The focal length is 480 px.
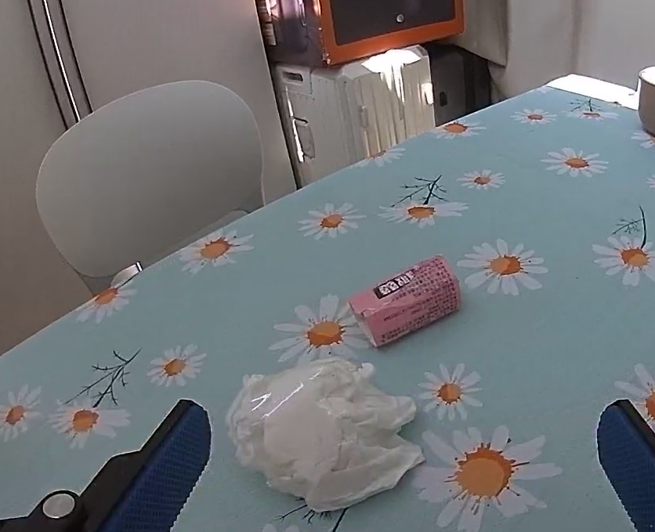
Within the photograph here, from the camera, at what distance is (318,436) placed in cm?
20.1

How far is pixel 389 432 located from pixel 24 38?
1.071m

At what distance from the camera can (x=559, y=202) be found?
37.6cm

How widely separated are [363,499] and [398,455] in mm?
27

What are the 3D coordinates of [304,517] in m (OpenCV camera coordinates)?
(-0.014, 0.119, 0.209)

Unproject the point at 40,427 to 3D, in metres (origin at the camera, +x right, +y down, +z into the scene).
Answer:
(-0.207, 0.110, 0.285)

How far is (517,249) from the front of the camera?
1.105 feet

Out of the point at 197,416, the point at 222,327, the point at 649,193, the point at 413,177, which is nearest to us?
the point at 197,416

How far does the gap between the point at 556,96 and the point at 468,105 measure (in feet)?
2.632

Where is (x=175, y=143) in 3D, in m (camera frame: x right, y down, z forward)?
(-0.255, -0.198, 0.753)

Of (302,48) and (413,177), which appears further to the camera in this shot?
(302,48)

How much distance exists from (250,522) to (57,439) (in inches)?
6.20

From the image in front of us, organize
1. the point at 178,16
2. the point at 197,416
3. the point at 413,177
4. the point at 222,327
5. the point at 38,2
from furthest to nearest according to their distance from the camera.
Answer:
the point at 178,16 → the point at 38,2 → the point at 413,177 → the point at 222,327 → the point at 197,416

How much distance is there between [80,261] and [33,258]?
1.430 ft

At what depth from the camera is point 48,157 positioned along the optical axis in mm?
673

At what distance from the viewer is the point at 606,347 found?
246 mm

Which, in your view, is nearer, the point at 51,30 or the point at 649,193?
the point at 649,193

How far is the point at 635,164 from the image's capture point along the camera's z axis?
40.7 cm

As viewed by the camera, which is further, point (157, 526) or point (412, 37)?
point (412, 37)

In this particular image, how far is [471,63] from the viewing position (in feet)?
4.200

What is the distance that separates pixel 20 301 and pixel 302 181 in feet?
2.762

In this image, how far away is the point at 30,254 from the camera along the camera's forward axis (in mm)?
1011

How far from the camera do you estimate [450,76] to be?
1.266 meters
